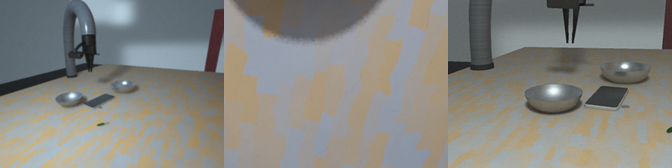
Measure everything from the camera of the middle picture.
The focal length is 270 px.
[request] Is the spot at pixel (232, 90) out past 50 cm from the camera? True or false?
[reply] False.
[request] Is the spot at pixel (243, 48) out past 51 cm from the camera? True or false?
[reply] False.
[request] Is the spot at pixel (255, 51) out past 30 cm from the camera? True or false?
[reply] False.
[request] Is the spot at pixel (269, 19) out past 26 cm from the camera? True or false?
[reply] False.
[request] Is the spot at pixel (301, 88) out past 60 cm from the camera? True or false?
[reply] False.
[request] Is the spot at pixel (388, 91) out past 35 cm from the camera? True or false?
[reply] False.
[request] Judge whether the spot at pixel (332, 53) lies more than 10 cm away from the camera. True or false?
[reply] True.
